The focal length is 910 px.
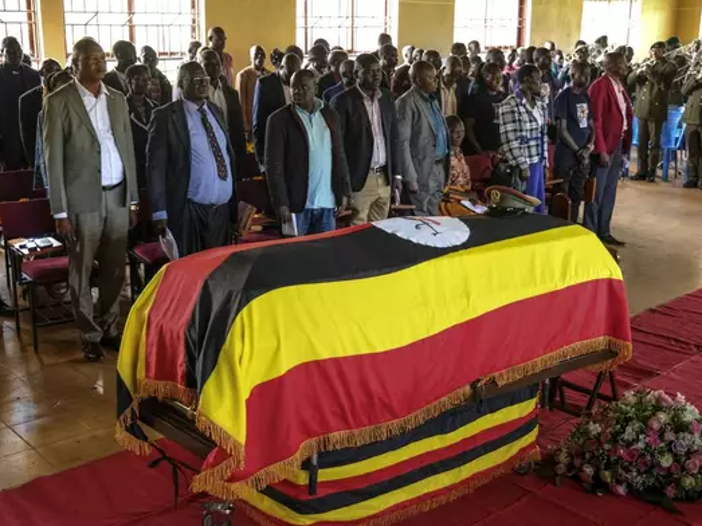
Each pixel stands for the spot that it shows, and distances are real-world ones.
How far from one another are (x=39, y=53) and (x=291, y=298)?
1027cm

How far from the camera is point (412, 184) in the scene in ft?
22.9

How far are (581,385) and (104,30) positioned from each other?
9.85 m

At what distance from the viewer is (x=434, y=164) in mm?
7207

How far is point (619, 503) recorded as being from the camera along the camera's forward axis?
4.03 metres

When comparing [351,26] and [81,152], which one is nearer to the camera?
[81,152]

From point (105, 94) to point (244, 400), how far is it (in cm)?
308

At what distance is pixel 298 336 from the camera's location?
3157mm

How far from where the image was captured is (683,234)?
946 cm

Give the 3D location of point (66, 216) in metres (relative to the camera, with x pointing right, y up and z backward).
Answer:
(-1.69, 0.27, -5.34)

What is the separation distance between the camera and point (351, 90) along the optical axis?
665 centimetres

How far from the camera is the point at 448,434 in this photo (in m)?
3.83

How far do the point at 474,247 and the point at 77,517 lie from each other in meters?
2.03

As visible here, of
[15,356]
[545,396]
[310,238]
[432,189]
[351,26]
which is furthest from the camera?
[351,26]

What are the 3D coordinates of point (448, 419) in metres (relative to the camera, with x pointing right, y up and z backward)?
(0.41, -0.65, -3.79)

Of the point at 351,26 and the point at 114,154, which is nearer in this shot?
the point at 114,154

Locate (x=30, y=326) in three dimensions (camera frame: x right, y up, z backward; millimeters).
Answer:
(-2241, -445, -6281)

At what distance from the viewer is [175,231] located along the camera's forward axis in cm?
573

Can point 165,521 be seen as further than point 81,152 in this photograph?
No

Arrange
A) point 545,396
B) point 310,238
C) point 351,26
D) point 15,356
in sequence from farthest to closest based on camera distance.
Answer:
point 351,26 → point 15,356 → point 545,396 → point 310,238

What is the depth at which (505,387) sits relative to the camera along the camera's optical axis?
12.6 ft

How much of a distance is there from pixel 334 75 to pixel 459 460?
21.1ft

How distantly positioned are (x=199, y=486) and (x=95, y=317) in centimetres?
352
